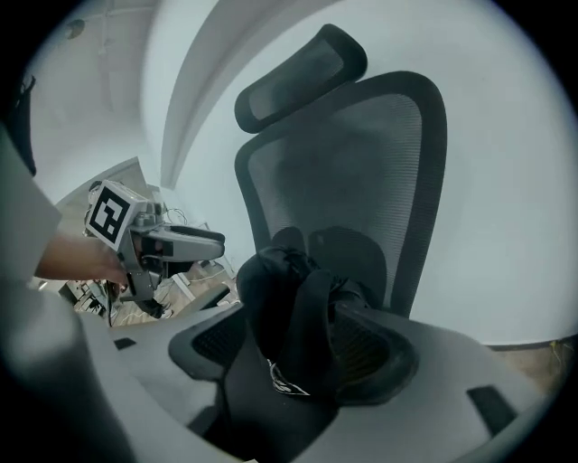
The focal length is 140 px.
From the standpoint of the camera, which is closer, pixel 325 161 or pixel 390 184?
pixel 390 184

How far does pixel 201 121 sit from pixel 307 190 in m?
0.751

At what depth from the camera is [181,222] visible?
3.945 feet

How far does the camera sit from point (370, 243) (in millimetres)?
228

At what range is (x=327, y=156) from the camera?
248mm

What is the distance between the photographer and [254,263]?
0.219m

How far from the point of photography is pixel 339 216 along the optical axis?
0.873ft

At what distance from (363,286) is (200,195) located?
4.036ft

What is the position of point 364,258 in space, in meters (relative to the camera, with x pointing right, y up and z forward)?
(0.142, -0.049, 0.239)

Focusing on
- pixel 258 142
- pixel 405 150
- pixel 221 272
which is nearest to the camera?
pixel 405 150

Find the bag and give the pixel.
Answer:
(302, 335)

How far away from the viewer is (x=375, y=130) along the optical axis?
0.175m

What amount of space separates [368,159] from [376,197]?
0.067 meters

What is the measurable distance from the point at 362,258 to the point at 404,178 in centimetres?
15.8

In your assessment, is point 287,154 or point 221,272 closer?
point 287,154

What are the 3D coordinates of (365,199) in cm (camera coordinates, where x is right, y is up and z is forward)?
(13.7, 6.0, 22.6)

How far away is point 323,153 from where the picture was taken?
0.250 metres

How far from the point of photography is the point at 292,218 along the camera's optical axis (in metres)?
0.350
